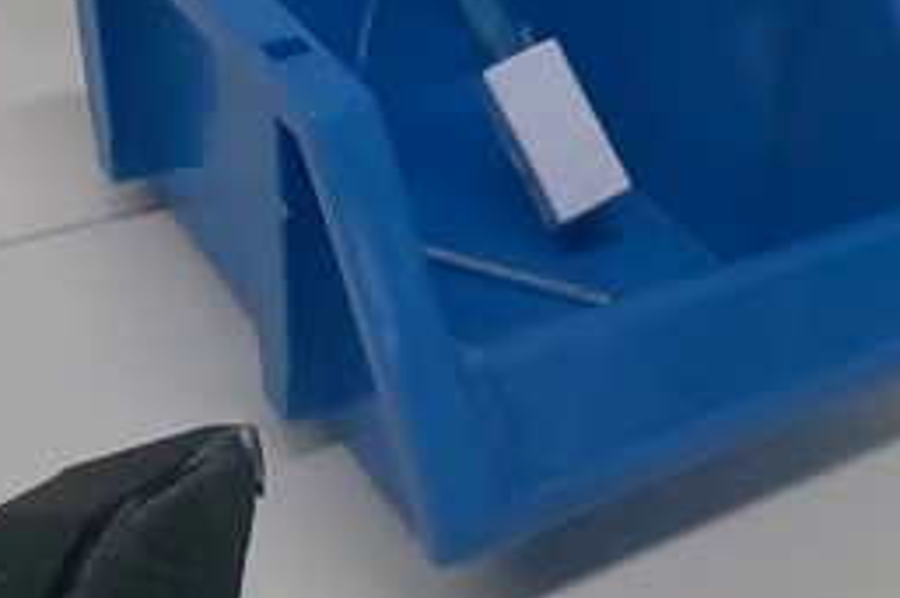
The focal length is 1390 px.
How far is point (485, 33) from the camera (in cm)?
29.7
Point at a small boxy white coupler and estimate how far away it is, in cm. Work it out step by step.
Pixel: (558, 141)
Endpoints: (515, 53), (593, 209)
Apparent size = √((593 - 515)² + (209 - 53)²) = 174 px
Actual size ≈ 3.5 cm
Distance = focal length · actual size / apparent size = 1390 · 3.5 / 174 = 28.0 cm
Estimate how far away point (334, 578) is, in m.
0.218
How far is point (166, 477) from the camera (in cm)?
8.7
